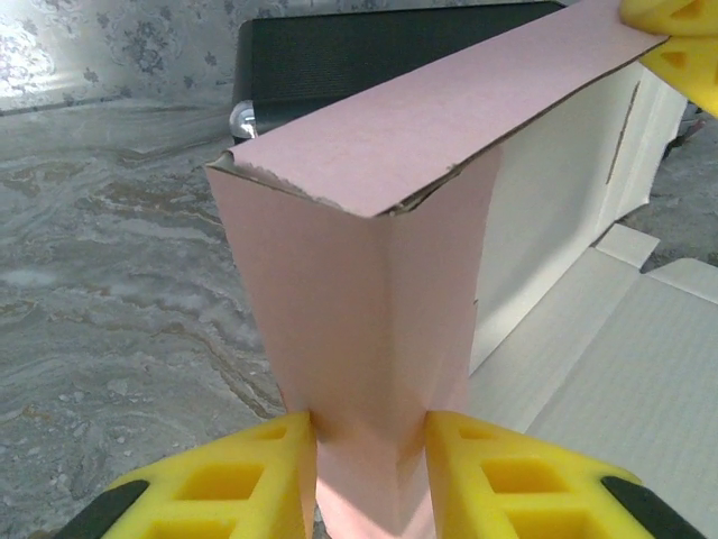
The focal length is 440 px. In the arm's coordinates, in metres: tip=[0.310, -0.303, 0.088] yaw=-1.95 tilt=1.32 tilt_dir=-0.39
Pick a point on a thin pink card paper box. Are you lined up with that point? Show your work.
Thin pink card paper box: pixel (352, 207)
Spot straight below the gripper: (370, 435)
Error right in the image ≈ -0.002 m
Error up in the image ≈ -0.002 m
Image right, in the arm's axes = (cos(yaw), sin(yaw)) = (cos(-1.95), sin(-1.95)) = (-0.370, -0.929)
Image up, in the arm's axes = (-sin(yaw), cos(yaw)) = (0.929, -0.370)
Move = error right · image right + error up · image up = -0.002 · (-0.370, -0.929) + (-0.002) · (0.929, -0.370) = (-0.001, 0.003) m
New position = tip + move = (0.310, -0.303) + (-0.001, 0.003) = (0.309, -0.300) m
Length of the move = √((-0.001)² + 0.003²) = 0.003 m
Lined up (within 0.02 m)? 0.003 < 0.02, so yes
